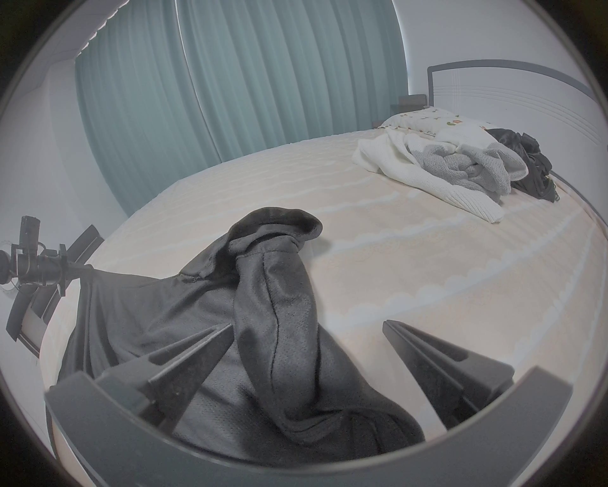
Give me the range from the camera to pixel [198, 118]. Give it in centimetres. I'd estimate 100.9 cm.
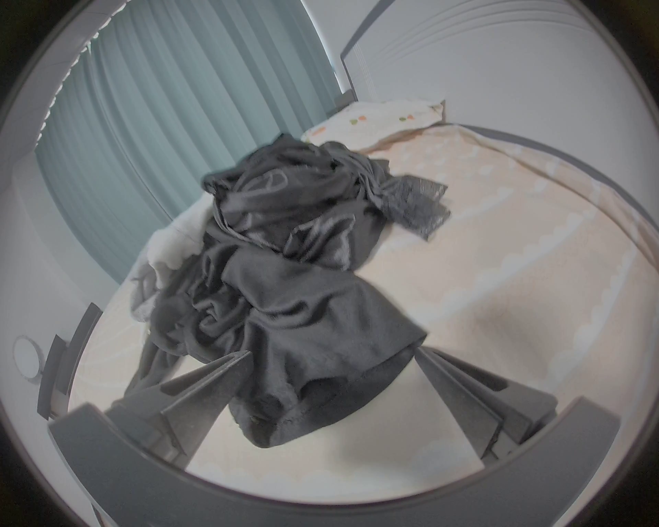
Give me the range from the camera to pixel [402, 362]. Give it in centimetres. I'd estimate 8.9 cm.
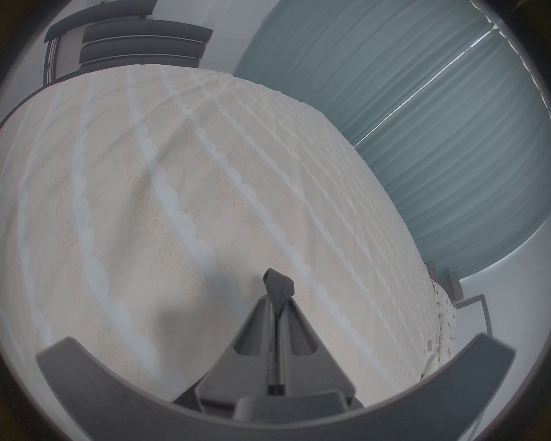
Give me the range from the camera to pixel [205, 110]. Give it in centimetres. I'd estimate 19.2 cm.
